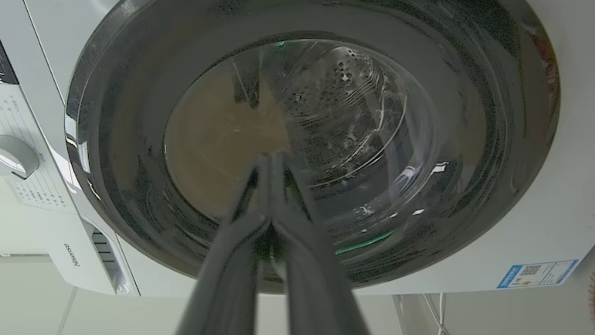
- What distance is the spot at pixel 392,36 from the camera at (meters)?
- 0.337 m
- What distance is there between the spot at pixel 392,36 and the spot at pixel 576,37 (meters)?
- 0.203 m
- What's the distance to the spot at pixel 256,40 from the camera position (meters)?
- 0.332 m
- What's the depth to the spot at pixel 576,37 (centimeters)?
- 39.0 cm
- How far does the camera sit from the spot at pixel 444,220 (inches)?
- 20.0 in
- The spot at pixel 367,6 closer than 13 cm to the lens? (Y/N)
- N
